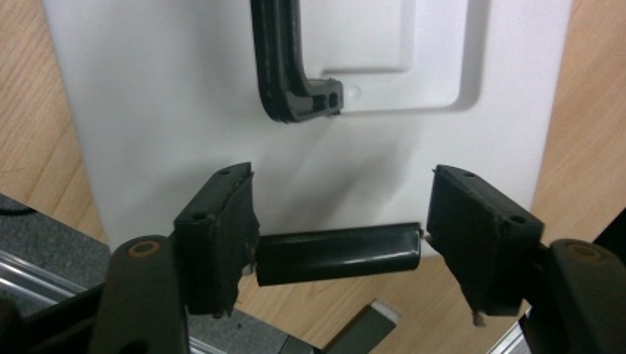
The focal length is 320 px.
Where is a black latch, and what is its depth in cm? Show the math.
Location: (337, 255)
Opposite edges: (336, 229), (341, 277)
Span in pixels = sqrt((341 - 336)**2 + (277 - 229)**2) = 48 px
Actual span ~ 2.0 cm
Distance = focal length * actual span / span in pixels = 320 * 2.0 / 48 = 13.3 cm
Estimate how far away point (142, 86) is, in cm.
10.9
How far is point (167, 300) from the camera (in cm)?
5.4
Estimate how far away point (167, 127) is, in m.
0.113
